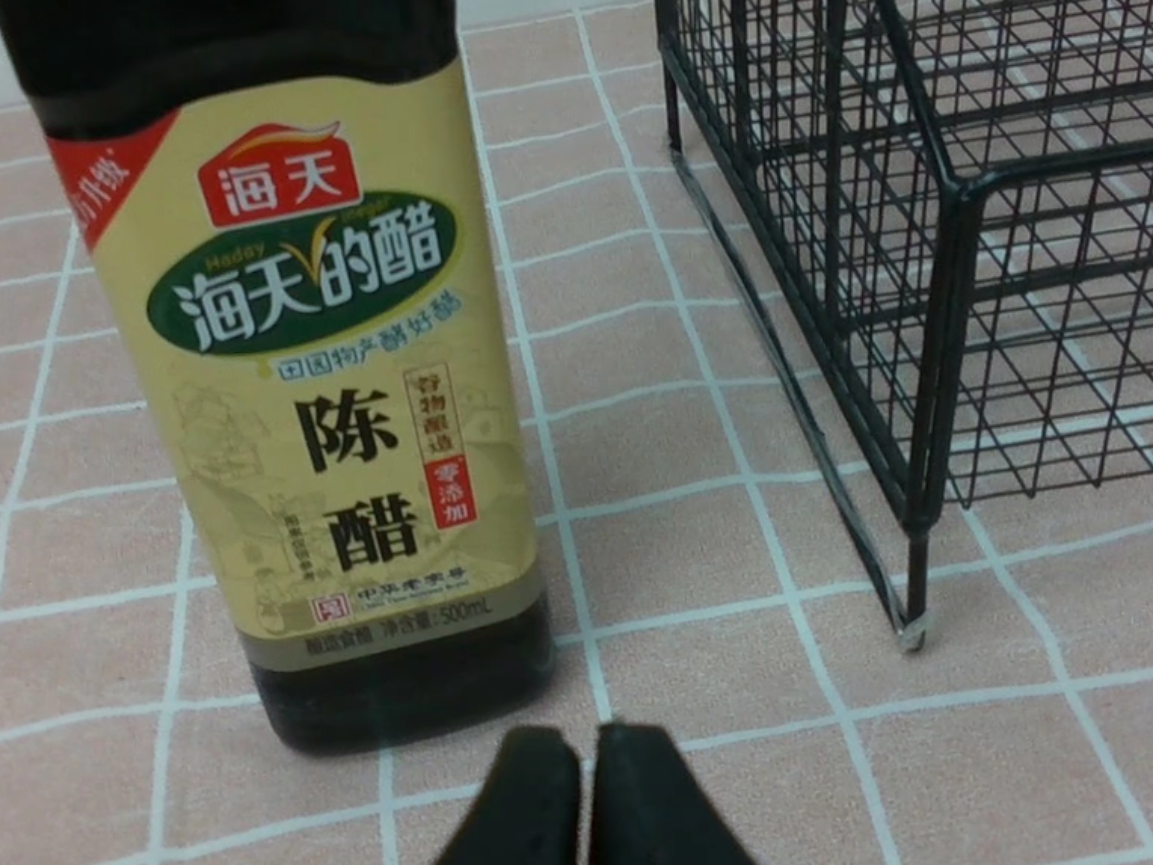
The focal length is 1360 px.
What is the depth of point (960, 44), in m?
0.50
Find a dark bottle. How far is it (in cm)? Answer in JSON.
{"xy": [231, 52], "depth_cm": 18.1}
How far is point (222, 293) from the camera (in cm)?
20.5
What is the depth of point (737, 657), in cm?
30.0
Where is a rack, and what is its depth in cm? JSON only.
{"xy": [1016, 116], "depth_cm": 46.3}
